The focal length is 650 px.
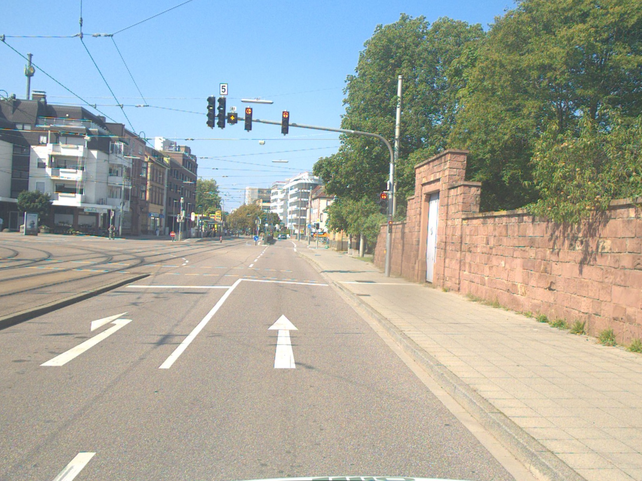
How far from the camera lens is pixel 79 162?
254 feet

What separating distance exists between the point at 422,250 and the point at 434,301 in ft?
26.3

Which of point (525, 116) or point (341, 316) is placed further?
point (525, 116)

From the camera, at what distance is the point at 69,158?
261ft

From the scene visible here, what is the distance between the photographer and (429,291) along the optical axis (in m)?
17.1

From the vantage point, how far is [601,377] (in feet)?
22.0

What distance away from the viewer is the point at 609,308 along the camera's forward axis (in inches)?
367

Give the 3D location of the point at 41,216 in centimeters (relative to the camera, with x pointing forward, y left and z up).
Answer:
(7916, 3403, 283)

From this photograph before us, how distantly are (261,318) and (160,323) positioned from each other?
1778mm

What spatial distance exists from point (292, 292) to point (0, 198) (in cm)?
6604

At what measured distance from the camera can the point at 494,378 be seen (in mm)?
6542

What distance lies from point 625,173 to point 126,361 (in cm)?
762

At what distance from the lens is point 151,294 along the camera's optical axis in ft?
50.3

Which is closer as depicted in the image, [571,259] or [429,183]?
[571,259]

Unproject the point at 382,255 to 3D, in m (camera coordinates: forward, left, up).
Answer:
(30.90, -2.93, -0.69)

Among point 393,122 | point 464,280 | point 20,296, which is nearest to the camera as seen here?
point 20,296

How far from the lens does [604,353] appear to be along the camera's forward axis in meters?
8.12

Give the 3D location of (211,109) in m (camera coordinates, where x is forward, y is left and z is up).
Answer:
(24.29, 4.09, 4.67)

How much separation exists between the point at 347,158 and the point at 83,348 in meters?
29.2

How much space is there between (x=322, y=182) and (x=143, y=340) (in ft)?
104

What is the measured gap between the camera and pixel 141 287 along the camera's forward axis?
16.8m

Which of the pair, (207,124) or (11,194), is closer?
(207,124)

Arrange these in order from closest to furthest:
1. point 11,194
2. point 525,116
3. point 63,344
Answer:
point 63,344 → point 525,116 → point 11,194
